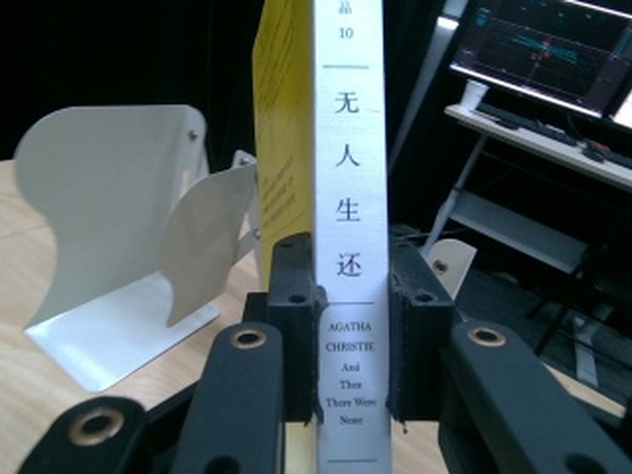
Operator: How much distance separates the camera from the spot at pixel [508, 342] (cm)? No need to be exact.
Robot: Approximately 7 cm.
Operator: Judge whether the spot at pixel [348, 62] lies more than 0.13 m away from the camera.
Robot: Nope.
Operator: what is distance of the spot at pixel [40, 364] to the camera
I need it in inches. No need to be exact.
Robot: Approximately 12 in.
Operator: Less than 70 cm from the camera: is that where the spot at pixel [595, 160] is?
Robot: Nope.
